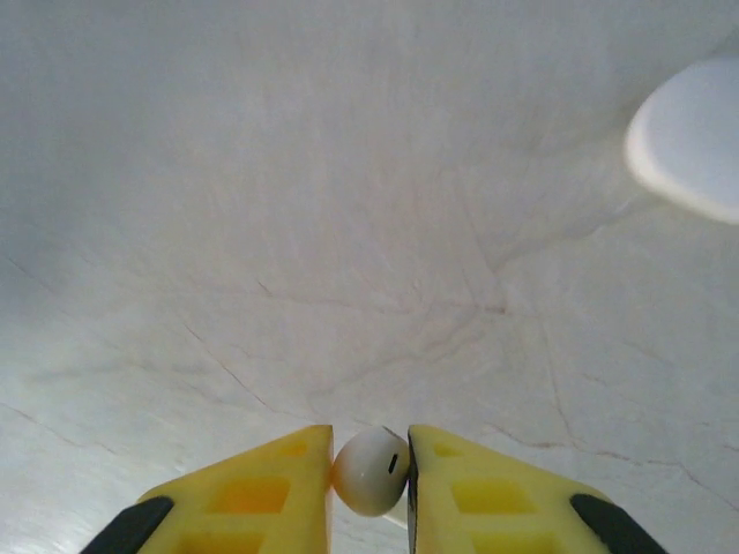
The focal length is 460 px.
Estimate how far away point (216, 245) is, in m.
0.199
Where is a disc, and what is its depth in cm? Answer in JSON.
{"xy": [693, 140], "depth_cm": 13.4}
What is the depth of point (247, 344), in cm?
19.8
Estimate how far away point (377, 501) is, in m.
0.079
